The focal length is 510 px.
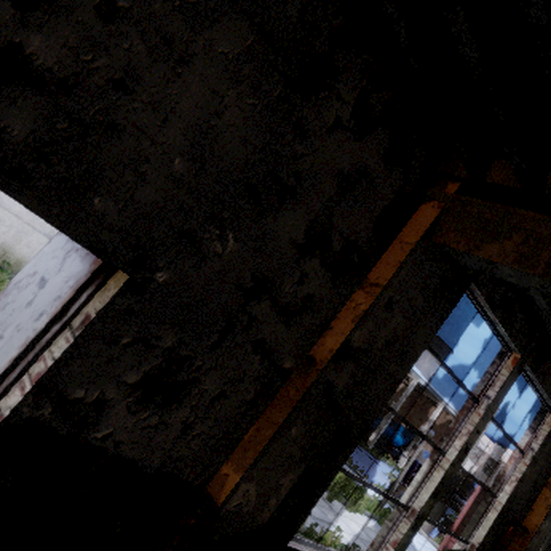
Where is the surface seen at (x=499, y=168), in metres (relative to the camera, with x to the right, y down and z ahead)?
(1.83, -0.87, 3.90)

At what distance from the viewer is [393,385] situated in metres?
5.00

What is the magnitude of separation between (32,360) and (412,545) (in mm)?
16612

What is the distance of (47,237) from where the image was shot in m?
12.7

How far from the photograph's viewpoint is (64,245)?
4235 millimetres

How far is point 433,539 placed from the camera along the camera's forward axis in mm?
20022

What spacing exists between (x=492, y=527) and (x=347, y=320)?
5130mm

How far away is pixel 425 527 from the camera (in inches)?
813

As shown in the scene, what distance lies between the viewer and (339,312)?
14.3 ft

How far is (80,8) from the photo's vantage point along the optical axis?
9.27 ft

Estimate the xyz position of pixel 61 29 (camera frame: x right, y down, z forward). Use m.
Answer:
(-1.05, -1.26, 2.82)

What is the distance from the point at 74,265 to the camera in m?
3.85

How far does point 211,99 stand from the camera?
129 inches

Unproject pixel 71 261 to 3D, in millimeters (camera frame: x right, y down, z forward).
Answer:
(-1405, -107, 3944)
